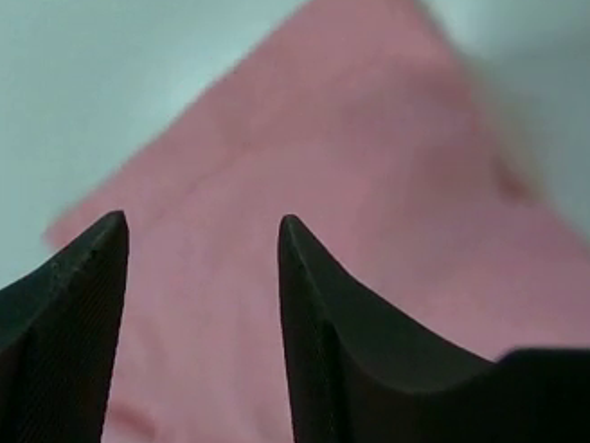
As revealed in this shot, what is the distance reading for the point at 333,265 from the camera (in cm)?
11.8

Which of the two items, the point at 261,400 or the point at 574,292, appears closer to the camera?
the point at 574,292

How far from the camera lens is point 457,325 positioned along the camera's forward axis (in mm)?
225

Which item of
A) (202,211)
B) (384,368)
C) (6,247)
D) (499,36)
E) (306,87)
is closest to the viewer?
(384,368)

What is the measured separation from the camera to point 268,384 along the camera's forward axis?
0.859 feet

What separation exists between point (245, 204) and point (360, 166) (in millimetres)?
44

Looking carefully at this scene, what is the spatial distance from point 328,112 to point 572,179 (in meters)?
0.072

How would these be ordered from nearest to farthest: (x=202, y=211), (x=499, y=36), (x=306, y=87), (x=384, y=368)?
(x=384, y=368)
(x=499, y=36)
(x=306, y=87)
(x=202, y=211)

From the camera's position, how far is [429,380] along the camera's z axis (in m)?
0.071

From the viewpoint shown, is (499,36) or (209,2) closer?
(499,36)

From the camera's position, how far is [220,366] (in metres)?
0.268

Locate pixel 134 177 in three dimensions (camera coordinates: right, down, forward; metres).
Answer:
(-0.060, -0.016, 0.258)

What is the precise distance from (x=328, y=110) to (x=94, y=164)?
0.098 m

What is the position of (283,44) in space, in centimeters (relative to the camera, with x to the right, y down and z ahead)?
(-0.4, -5.6, 21.8)

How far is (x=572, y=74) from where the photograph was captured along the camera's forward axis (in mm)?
189

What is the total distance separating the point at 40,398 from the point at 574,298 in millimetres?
164

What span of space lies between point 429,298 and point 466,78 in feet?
0.225

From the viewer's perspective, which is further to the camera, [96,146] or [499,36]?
[96,146]

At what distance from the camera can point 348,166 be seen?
0.730 feet

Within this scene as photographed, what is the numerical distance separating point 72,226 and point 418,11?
0.522ft

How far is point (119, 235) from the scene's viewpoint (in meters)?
0.141

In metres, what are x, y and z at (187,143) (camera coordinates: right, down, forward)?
(-0.037, -0.027, 0.243)

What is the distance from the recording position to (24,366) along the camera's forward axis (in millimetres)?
79
